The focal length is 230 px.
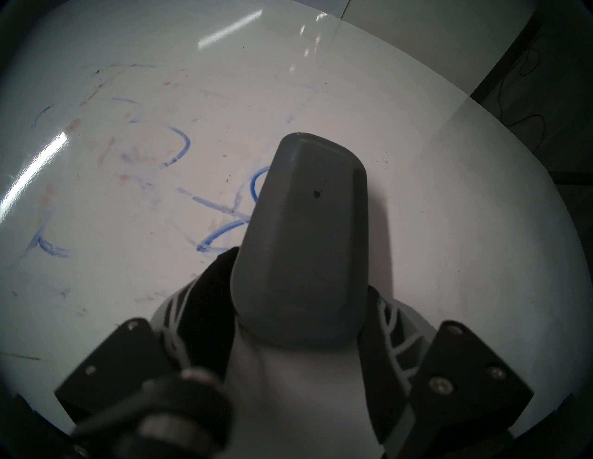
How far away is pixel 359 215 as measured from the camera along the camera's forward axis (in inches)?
4.49

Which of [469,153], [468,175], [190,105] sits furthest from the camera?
[469,153]

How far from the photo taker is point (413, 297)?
0.441 ft

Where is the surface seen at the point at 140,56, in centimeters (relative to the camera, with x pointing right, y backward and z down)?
(-14.6, -17.2, -16.2)

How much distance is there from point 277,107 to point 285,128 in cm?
2.8

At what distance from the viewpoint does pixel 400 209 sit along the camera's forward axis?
0.174m

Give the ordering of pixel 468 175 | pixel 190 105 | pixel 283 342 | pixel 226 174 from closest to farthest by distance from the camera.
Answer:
pixel 283 342 < pixel 226 174 < pixel 190 105 < pixel 468 175

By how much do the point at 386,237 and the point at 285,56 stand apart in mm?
251

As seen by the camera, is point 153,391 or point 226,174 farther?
point 226,174

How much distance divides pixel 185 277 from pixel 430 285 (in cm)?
14.9

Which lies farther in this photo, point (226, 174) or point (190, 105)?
point (190, 105)

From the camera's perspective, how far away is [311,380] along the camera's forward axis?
94 millimetres

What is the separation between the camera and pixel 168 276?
97mm

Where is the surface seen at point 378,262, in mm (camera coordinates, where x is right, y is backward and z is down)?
(53, -140, 22)

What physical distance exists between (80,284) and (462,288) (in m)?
0.229

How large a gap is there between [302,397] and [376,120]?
259 mm

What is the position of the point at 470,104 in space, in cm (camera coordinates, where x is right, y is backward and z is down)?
(42.8, -47.2, -30.2)

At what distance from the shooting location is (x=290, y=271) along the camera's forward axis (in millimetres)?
88

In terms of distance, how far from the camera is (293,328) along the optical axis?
0.080 meters

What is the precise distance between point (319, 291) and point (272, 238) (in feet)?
0.095

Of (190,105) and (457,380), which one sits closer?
(457,380)

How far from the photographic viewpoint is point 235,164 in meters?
0.142

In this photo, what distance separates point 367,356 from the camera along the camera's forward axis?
0.079m
